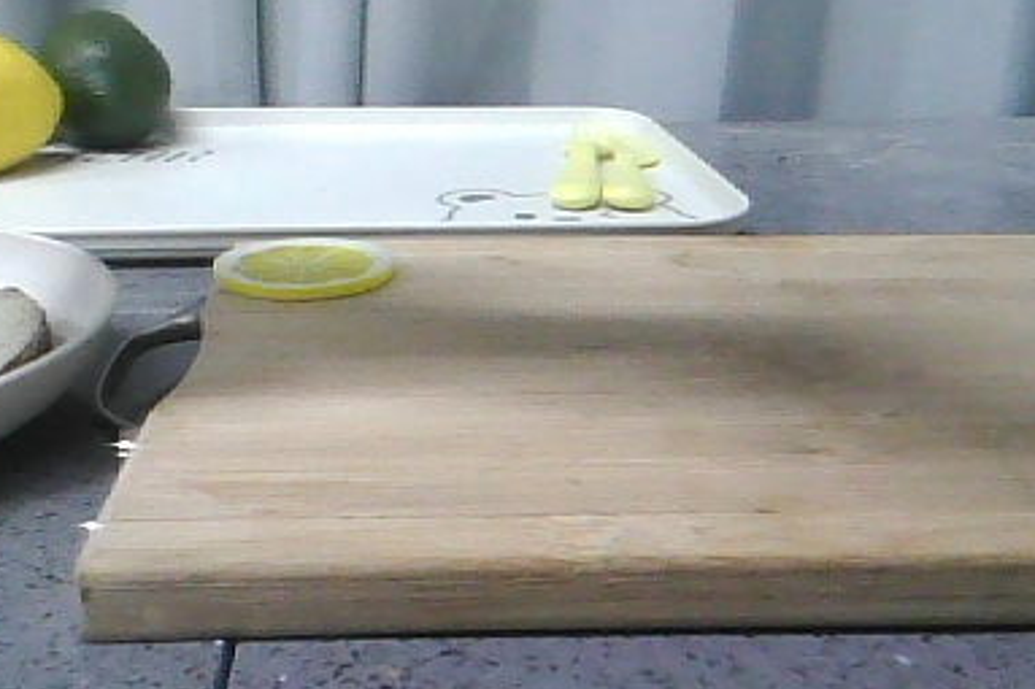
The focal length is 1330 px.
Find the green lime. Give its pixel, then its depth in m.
(114, 74), 0.650 m
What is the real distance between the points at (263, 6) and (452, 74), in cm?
12.0
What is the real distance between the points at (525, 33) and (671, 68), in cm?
10.2
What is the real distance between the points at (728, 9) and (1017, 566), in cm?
61.2
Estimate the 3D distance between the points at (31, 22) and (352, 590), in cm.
64.7
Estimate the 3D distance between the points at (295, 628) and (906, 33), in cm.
72.0
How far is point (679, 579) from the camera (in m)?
0.26
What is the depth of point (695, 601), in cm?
25.6
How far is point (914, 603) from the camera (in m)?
0.26
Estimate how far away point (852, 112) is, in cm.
86.7
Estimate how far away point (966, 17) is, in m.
0.80
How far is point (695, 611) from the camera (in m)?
0.26
